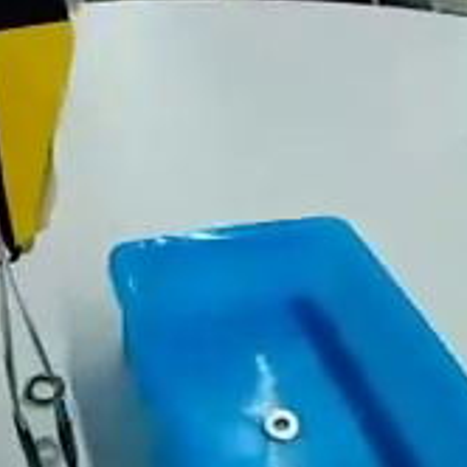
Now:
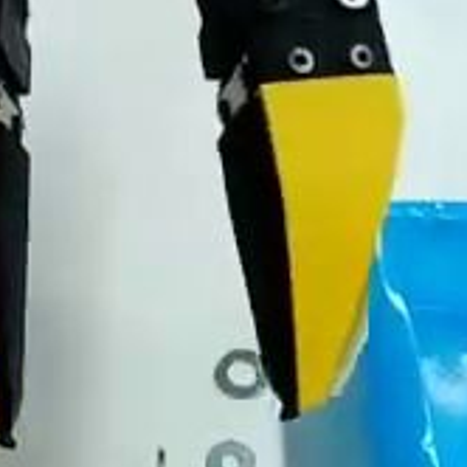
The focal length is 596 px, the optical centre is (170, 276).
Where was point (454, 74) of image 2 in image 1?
[205, 148]
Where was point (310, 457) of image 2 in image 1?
[106, 438]
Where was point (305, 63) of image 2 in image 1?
moved
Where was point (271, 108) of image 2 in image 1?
moved
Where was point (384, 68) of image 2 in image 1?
moved
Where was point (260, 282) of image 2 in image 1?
moved
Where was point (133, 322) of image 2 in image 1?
out of view
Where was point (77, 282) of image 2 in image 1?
out of view
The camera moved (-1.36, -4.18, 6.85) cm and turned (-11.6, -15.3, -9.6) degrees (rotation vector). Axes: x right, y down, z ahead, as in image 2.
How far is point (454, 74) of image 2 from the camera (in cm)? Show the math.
Match in image 1: (205, 148)
Lens distortion: too large to triangulate
Depth by eye ≈ 32.5 cm
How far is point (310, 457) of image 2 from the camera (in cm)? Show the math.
Match in image 1: (106, 438)
Lens distortion: too large to triangulate
Depth by eye ≈ 18.9 cm
